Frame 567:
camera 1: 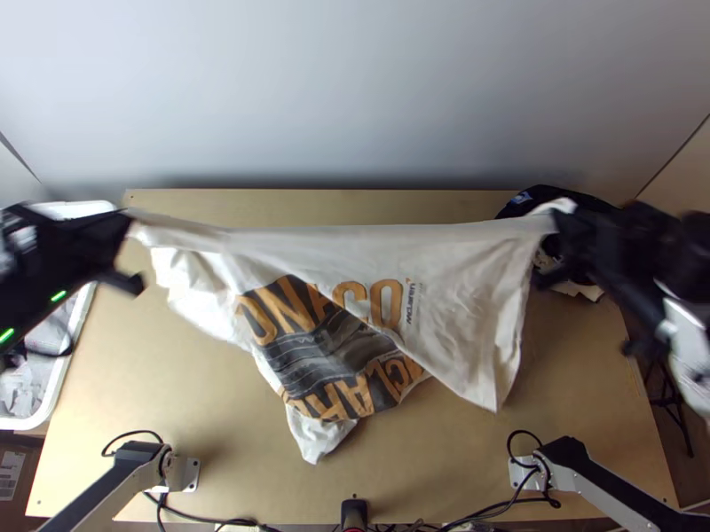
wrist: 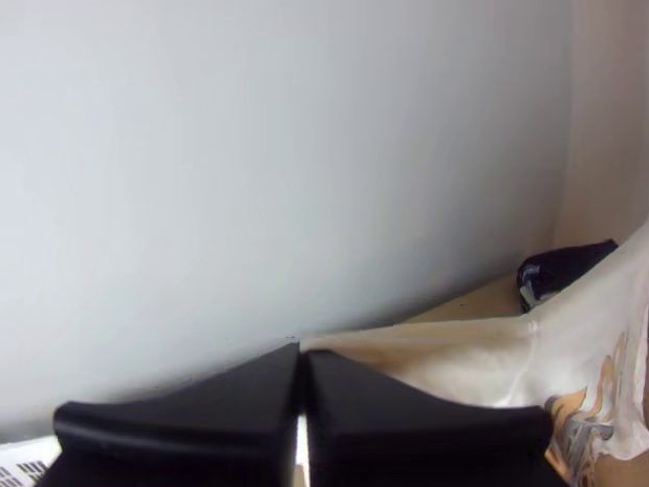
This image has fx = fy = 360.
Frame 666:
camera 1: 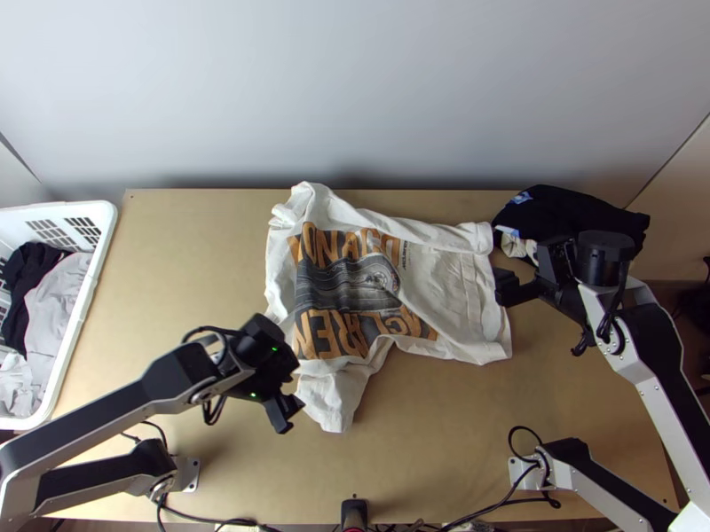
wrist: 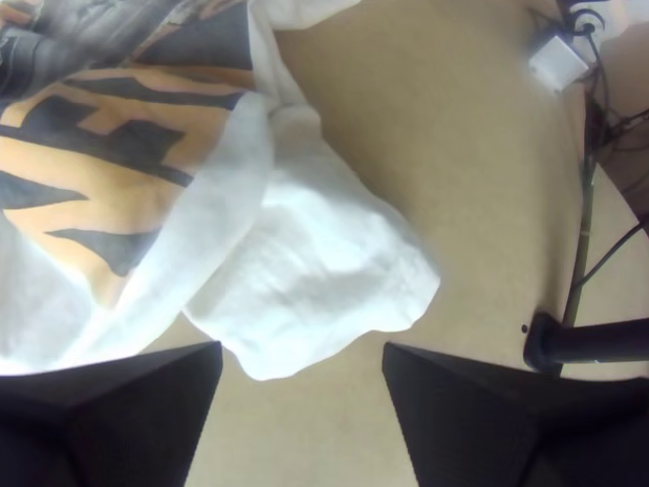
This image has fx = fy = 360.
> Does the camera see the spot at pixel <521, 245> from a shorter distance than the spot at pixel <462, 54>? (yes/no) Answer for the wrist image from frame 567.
No.
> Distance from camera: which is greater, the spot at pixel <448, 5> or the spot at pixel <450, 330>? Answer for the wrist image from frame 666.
The spot at pixel <448, 5>.
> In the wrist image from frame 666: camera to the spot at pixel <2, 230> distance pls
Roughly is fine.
137 mm.
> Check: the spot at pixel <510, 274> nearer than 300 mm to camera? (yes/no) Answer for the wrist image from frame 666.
Yes.
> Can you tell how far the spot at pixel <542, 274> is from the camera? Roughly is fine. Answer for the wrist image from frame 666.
266 mm.
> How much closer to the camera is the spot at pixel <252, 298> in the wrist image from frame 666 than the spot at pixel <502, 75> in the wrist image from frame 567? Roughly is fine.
565 mm.
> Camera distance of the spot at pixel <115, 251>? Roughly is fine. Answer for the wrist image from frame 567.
552 mm.
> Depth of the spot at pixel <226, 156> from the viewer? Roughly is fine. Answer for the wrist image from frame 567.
573 mm.
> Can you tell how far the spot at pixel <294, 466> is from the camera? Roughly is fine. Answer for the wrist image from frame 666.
180 mm.
